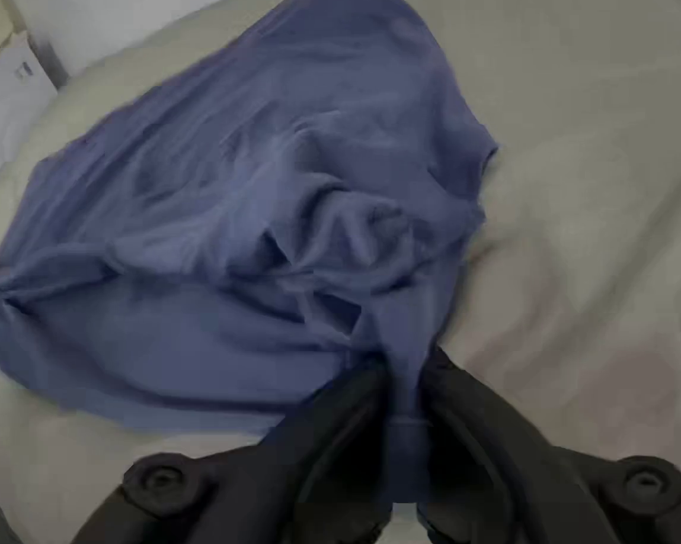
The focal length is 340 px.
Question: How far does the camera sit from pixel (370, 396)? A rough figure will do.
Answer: Around 9 centimetres.

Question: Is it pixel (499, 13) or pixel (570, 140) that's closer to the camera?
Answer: Pixel (570, 140).

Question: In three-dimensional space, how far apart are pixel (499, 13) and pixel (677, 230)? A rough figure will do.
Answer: Around 24 centimetres.

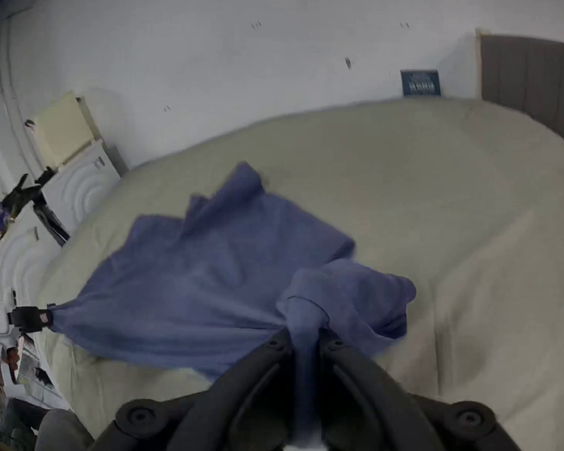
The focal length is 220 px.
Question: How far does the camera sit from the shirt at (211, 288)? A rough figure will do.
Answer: Around 24 centimetres.

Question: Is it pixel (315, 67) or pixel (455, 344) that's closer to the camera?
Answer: Pixel (455, 344).

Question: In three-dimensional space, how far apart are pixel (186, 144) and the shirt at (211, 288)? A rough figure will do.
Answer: Around 119 centimetres.

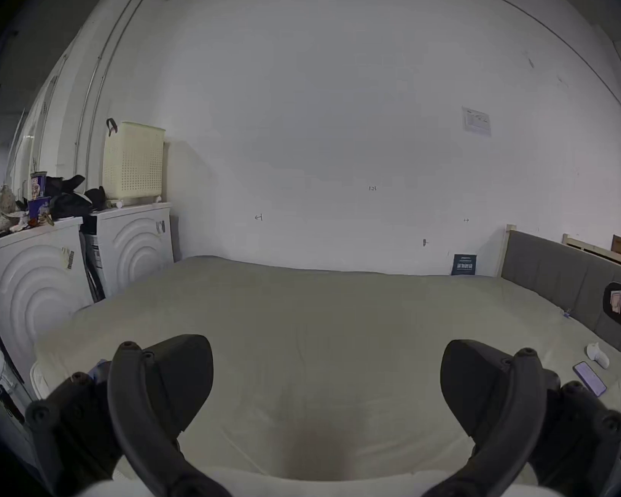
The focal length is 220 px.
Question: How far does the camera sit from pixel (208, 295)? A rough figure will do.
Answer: Around 79 centimetres.

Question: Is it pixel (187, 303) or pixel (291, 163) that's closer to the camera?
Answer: Pixel (187, 303).

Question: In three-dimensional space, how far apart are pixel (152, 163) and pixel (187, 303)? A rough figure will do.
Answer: Around 100 centimetres.

